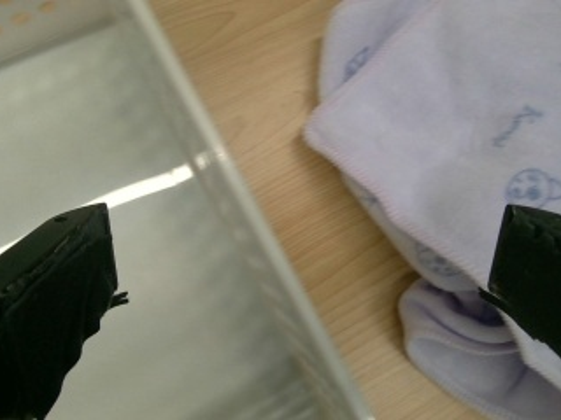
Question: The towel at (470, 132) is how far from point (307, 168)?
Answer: 8.8cm

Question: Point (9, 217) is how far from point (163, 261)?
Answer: 8.5cm

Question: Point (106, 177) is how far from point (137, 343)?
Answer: 9.3cm

